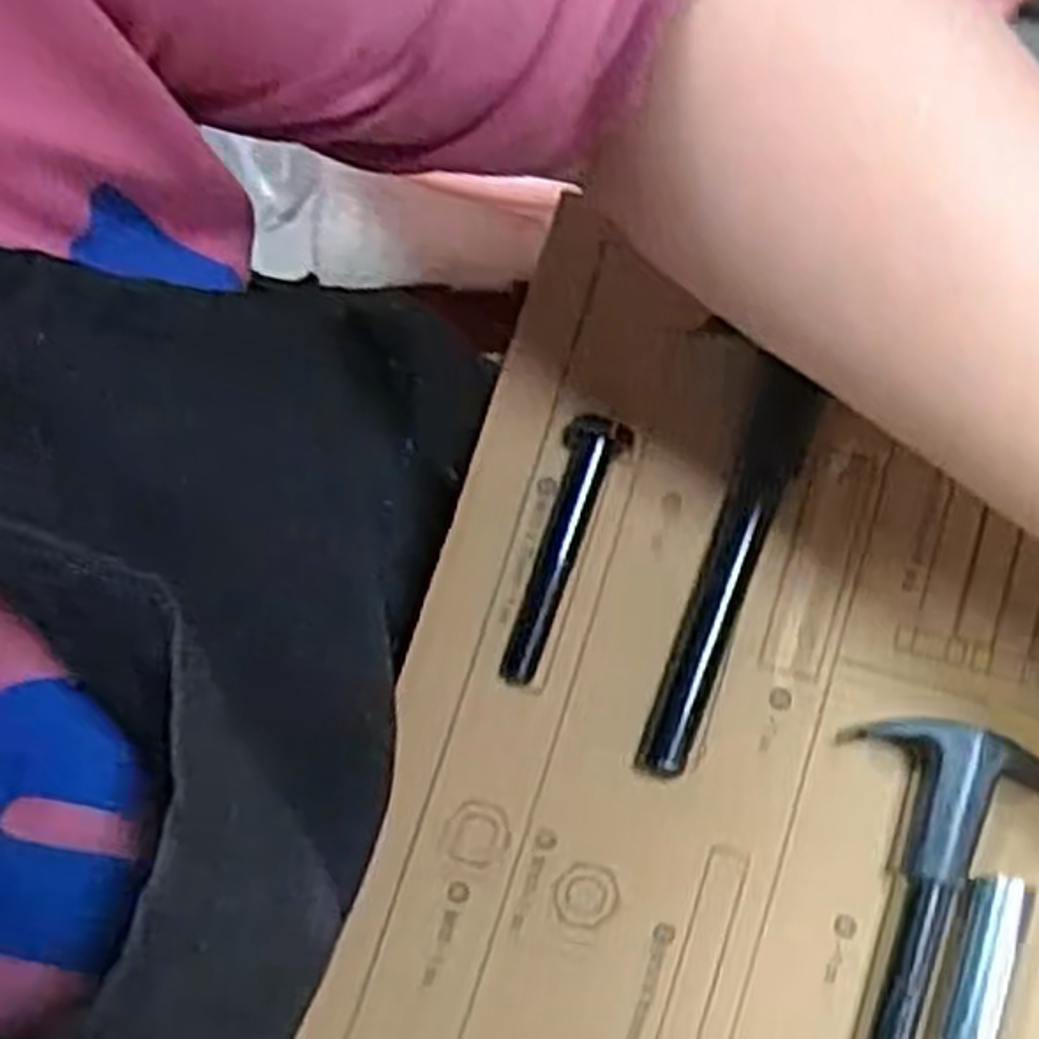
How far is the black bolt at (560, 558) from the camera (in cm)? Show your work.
Edge pixels: (605, 416), (499, 678)
Actual size ~ 7.8 cm
Size in pixels = sqrt((605 - 499)**2 + (678 - 416)**2) = 283 px
Focal length ~ 1250 px
Depth = focal length * actual size / size in pixels = 1250 * 7.8 / 283 = 34.5 cm
